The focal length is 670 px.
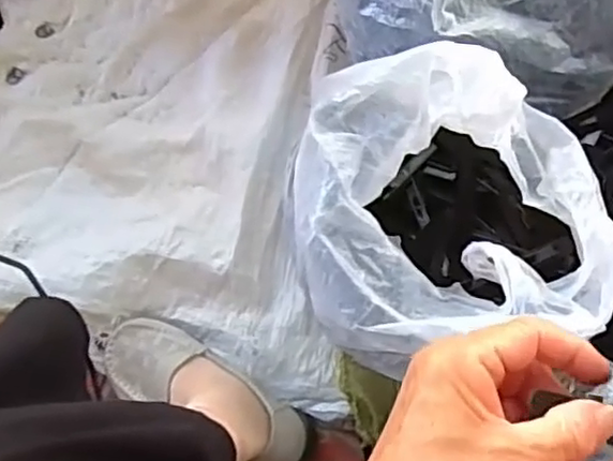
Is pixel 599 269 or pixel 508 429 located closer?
pixel 508 429

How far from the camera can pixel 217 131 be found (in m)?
0.757

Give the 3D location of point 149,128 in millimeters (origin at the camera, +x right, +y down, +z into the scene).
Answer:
(-172, -118, 787)

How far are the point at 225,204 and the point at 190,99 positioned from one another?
0.139 m

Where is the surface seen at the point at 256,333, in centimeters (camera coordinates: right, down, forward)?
(-4.6, 10.1, 70.9)

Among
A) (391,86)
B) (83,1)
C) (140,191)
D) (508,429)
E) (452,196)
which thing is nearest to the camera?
(508,429)

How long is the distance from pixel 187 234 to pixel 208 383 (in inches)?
6.44

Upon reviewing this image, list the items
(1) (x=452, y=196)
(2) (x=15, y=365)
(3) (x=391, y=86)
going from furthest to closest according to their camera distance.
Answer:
(1) (x=452, y=196) > (3) (x=391, y=86) > (2) (x=15, y=365)

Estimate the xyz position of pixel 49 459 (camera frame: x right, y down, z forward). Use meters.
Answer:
(-0.105, 0.095, 0.321)

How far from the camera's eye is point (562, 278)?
0.581 m

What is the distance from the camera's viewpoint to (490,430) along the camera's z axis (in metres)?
0.249

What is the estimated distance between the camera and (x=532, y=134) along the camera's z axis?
583mm

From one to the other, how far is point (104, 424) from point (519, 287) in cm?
33.0

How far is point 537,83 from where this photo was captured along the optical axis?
2.111 feet

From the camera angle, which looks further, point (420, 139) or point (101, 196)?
point (101, 196)

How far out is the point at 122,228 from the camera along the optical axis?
0.739 m

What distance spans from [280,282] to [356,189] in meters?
0.190

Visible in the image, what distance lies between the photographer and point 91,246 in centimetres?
73.0

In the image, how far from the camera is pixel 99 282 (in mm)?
716

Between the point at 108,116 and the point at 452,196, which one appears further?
the point at 108,116

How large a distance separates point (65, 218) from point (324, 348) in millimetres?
306

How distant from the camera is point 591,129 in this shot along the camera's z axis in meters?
0.689

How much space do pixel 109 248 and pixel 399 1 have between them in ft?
1.245
